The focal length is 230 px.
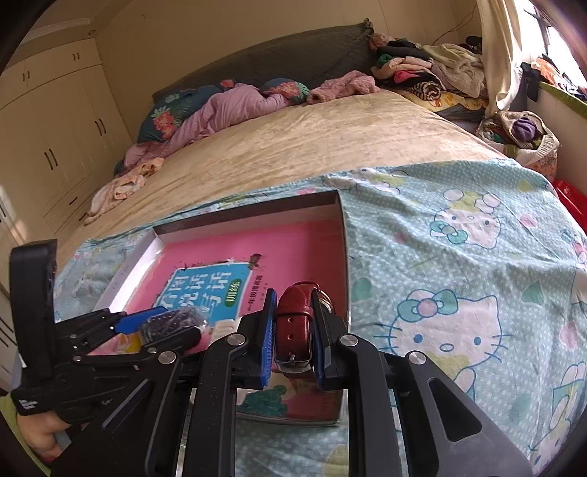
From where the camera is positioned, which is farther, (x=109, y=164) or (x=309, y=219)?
(x=109, y=164)

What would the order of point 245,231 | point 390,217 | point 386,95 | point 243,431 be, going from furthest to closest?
point 386,95 → point 245,231 → point 390,217 → point 243,431

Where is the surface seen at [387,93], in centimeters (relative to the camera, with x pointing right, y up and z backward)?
(50.2, 77.3, -92.0)

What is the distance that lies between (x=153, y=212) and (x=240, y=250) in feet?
1.212

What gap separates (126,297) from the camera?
0.834 ft

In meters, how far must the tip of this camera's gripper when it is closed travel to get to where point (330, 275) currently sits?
0.082

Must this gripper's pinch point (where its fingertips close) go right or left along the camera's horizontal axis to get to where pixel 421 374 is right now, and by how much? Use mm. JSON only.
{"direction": "right", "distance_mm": 39}

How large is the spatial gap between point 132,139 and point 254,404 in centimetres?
315.7

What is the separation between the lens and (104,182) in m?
1.787

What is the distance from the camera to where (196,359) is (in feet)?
0.224

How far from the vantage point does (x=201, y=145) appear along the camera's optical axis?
1.063 meters

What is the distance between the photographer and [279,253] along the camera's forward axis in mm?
245

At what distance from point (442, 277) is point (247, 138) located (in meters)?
0.791

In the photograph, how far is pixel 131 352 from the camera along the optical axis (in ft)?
0.582

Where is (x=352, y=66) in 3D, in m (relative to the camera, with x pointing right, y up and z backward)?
(0.475, 1.377, -1.334)

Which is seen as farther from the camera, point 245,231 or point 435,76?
point 435,76

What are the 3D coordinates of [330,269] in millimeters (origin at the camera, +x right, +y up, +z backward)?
(36, -26, -209)

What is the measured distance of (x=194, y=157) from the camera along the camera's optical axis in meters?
0.842

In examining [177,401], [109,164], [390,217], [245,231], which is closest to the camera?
[177,401]

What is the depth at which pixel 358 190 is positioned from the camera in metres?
0.292

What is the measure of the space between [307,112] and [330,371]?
1.055m

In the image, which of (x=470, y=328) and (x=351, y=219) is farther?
(x=351, y=219)

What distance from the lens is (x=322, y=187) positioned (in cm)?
33.1

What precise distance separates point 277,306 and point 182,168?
33.48 inches

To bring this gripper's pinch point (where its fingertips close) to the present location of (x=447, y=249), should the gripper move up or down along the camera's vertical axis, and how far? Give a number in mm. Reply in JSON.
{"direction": "up", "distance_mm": 29}

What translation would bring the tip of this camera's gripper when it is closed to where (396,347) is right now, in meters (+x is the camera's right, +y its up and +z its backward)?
(0.072, -0.038, -0.003)

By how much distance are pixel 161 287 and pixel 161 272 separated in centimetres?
3.5
